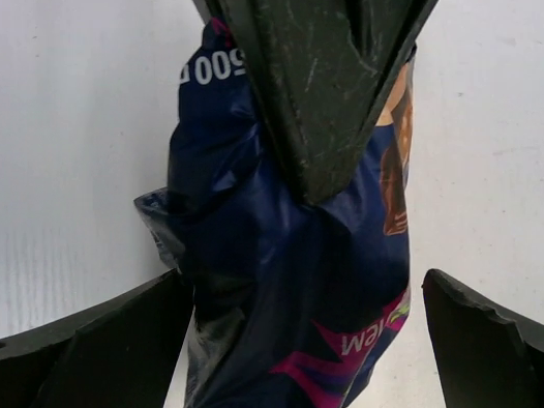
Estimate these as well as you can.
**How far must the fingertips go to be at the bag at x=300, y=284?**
~4.5cm.

